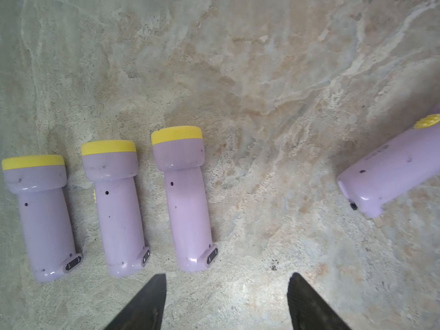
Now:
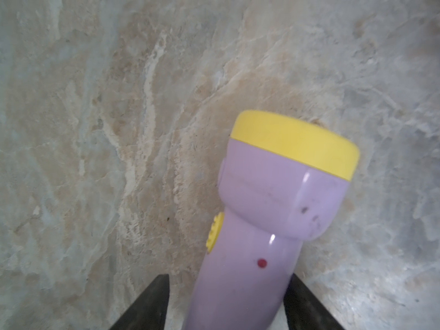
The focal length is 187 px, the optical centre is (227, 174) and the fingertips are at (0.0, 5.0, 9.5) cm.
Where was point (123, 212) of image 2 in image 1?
[334, 83]
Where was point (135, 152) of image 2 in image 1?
[370, 53]
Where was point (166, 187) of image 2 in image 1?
[375, 88]
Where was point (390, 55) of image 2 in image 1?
out of view
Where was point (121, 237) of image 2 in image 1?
[321, 97]
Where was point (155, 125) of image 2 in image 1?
[396, 47]
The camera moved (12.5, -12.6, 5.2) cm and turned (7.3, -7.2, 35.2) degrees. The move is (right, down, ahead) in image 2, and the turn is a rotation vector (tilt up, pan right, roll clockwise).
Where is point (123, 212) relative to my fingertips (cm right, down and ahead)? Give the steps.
Same point in image 1: (334, 83)
Lens distortion: small
With the camera's turn undone = (334, 83) rotated by (-7.3, 7.2, -35.2) degrees = (290, 55)
Parallax in x = 290 - 123 = 167 px
Pixels from centre = 290 - 227 = 63 px
Depth = (focal length · move right - pixels from centre · move ahead) / parallax = (187 · 12.5 - 63 · 5.2) / 167 = (2337.5 - 327.6) / 167 = 2009.9 / 167 = 12.0 cm
Right of the camera = (x - centre x) · depth / focal length = (123 - 227) · 12.0 / 187 = -6.7 cm
Down from the camera = (y - centre y) · depth / focal length = (212 - 174) · 12.0 / 187 = 2.4 cm
From the fingertips = (right, down, depth) - fingertips = (-6.7, 2.4, 12.0) - (0.0, 5.0, 9.5) = (-6.7, -2.6, 2.5) cm
If I closed now, would that point be between the fingertips? no
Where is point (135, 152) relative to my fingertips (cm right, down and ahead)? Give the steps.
Same point in image 1: (370, 53)
Lens distortion: small
With the camera's turn undone = (370, 53) rotated by (-7.3, 7.2, -35.2) degrees = (302, 12)
Parallax in x = 302 - 135 = 167 px
Pixels from centre = 302 - 227 = 75 px
Depth = (focal length · move right - pixels from centre · move ahead) / parallax = (187 · 12.5 - 75 · 5.2) / 167 = (2337.5 - 390) / 167 = 1947.5 / 167 = 11.7 cm
Right of the camera = (x - centre x) · depth / focal length = (135 - 227) · 11.7 / 187 = -5.8 cm
Down from the camera = (y - centre y) · depth / focal length = (152 - 174) · 11.7 / 187 = -1.4 cm
From the fingertips = (right, down, depth) - fingertips = (-5.8, -1.4, 11.7) - (0.0, 5.0, 9.5) = (-5.8, -6.4, 2.2) cm
If I closed now, would that point be between the fingertips? no
